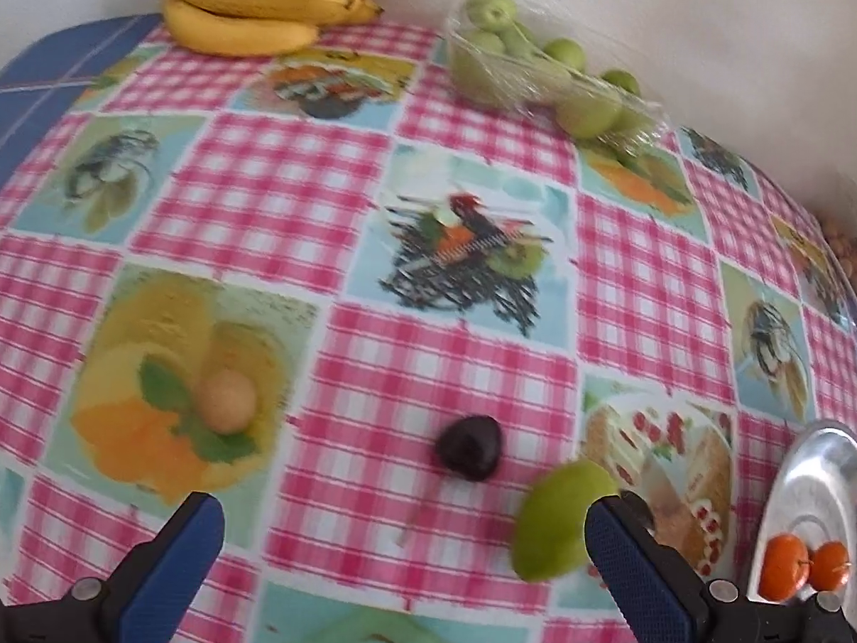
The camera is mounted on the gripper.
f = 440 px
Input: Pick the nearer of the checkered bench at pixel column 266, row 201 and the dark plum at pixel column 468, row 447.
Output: The dark plum, by the look of it.
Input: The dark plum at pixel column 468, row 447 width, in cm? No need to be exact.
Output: Just about 3 cm.
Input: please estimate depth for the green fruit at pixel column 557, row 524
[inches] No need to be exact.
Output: Roughly 6 in.
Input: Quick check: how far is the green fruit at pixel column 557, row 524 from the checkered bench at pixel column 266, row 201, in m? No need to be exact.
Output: Straight line: 0.21 m.
